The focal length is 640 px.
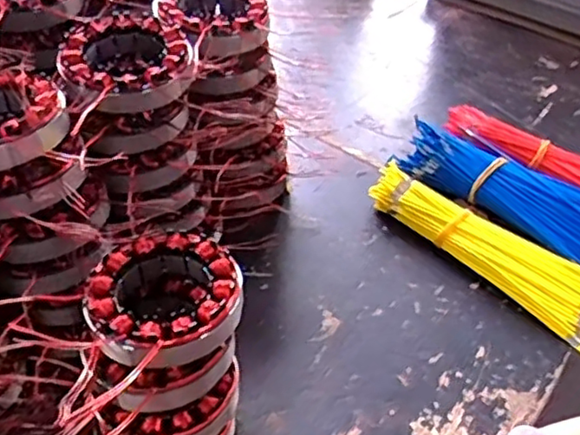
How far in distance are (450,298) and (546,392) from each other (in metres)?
0.105

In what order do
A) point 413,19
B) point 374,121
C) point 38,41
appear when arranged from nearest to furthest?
point 38,41
point 374,121
point 413,19

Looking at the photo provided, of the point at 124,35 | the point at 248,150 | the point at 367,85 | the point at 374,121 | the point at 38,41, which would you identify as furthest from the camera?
the point at 367,85

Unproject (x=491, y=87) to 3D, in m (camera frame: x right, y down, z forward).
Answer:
(0.252, -0.164, 0.788)

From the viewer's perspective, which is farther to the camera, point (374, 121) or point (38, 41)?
point (374, 121)

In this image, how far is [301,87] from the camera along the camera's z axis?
759mm

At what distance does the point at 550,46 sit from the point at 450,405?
0.611 metres

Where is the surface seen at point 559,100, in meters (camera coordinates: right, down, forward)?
(0.333, -0.144, 0.774)

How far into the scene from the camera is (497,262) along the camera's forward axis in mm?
531

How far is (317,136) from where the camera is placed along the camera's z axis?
0.685 meters

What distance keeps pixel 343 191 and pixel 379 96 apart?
19.0 cm

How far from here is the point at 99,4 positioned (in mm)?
519

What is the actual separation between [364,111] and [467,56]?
217mm

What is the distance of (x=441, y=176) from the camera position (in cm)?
61.5

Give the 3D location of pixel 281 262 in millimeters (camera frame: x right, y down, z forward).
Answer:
(-7, 39, 558)

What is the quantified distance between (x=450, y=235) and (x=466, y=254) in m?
0.022

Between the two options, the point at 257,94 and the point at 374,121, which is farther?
the point at 374,121

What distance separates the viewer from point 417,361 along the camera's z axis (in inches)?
18.89

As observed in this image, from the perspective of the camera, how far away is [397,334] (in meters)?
0.500

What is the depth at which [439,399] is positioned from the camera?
45.4cm

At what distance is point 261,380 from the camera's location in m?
0.465

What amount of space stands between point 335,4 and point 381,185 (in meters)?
0.466

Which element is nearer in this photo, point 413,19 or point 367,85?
point 367,85
